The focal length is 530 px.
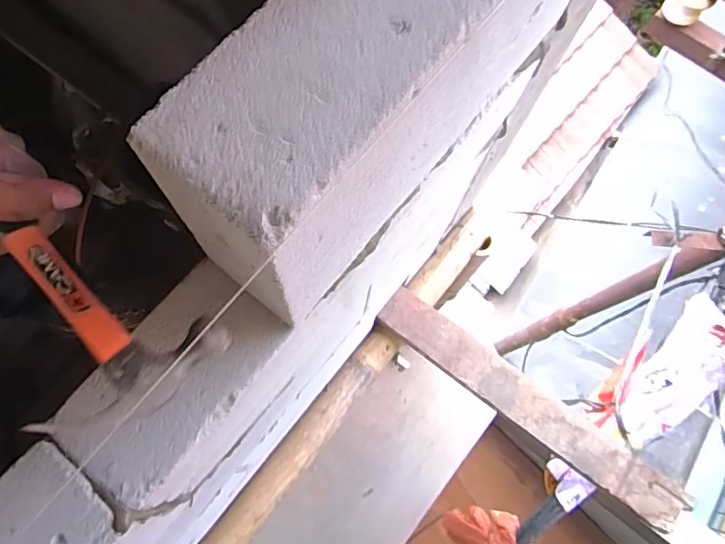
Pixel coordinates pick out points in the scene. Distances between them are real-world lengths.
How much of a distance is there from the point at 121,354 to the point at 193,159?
0.485 feet

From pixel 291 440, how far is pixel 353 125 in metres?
0.99

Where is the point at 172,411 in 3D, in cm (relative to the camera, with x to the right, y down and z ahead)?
(-14.9, 10.9, 41.1)

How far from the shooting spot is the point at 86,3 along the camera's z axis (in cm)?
192.0

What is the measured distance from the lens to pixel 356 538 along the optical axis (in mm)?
2042

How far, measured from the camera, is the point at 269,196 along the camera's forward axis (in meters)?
0.25

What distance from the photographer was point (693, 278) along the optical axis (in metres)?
2.15

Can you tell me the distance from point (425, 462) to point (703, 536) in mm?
1244

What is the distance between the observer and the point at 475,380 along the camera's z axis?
1136 mm

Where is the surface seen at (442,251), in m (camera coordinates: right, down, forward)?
(0.183, -0.049, 1.240)

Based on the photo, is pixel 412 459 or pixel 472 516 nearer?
pixel 472 516

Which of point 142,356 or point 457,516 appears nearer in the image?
point 142,356

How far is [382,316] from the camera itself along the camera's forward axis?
116.7cm

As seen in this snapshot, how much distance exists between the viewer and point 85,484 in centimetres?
39.6

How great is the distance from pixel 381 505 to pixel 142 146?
204.5 cm

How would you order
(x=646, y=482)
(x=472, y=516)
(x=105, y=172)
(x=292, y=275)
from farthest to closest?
(x=105, y=172)
(x=472, y=516)
(x=646, y=482)
(x=292, y=275)

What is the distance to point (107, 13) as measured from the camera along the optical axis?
1.92 metres

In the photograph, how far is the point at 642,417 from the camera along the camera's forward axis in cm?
144.5

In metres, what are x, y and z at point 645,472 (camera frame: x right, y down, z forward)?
(0.555, 0.392, 1.101)

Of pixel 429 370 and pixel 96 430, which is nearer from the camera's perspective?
pixel 96 430

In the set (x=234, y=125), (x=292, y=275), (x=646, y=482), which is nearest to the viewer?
(x=234, y=125)

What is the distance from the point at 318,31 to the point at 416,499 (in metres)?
2.02

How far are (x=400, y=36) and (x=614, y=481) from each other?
3.542 ft
